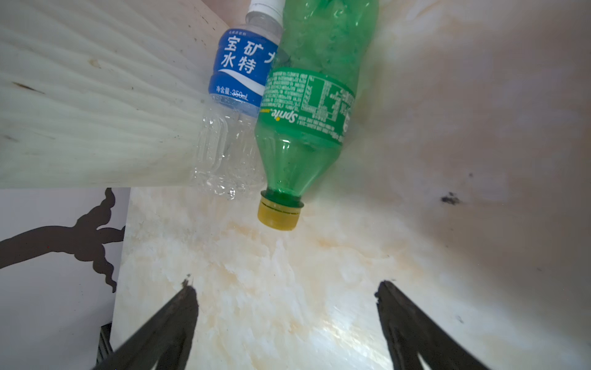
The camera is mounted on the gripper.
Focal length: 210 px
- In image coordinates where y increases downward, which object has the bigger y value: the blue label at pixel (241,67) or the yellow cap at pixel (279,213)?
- The yellow cap
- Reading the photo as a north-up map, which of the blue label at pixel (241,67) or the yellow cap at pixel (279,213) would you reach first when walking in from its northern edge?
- The blue label
